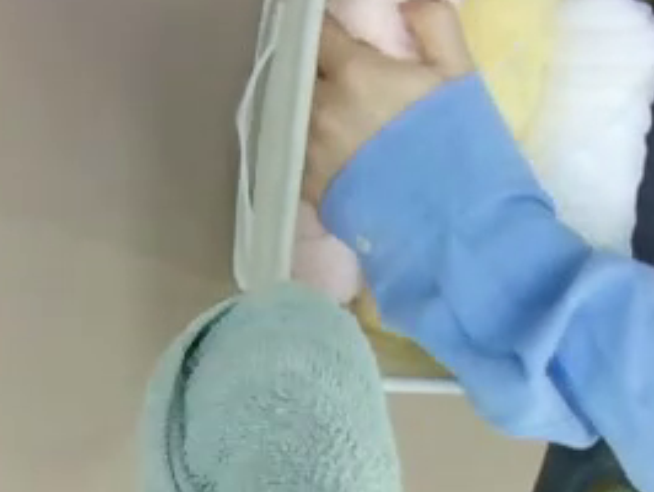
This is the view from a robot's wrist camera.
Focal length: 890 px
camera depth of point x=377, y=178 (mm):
398
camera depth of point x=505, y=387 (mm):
387
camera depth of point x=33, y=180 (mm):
487
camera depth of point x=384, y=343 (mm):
473
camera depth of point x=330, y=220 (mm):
418
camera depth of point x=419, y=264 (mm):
394
